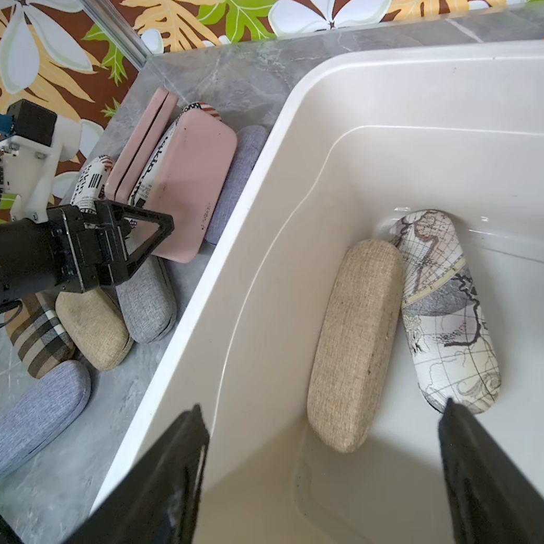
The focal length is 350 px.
From fingertips to the pink case seen at column 203, row 142, what's the distance?
1) 0.686 metres 2) 0.375 metres
=> 2) 0.375 metres
